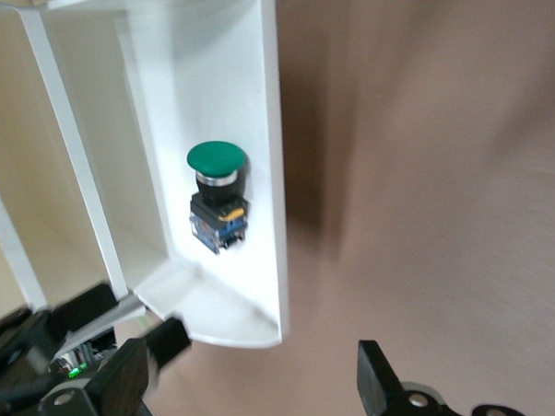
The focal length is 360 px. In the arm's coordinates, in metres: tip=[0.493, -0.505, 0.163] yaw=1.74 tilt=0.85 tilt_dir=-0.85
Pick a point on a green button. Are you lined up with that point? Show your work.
Green button: pixel (213, 158)
Going straight down, the gripper lands at: (414, 229)
Offset right in the image ≈ -0.100 m
Offset up in the image ≈ 0.060 m
Image right, in the arm's axes = (cos(yaw), sin(yaw)) = (cos(1.74), sin(1.74)) = (-0.168, 0.986)
Image up, in the arm's axes = (-sin(yaw), cos(yaw)) = (-0.986, -0.168)
Move = offset right · image right + offset up · image up = -0.100 · (-0.168, 0.986) + 0.060 · (-0.986, -0.168) = (-0.042, -0.109) m
Goal = tip + move = (0.493, -0.505) + (-0.042, -0.109) = (0.451, -0.614) m
Length of the move = √((-0.042)² + (-0.109)²) = 0.117 m
Lined up (within 0.02 m)? 0.117 ≥ 0.02, so no
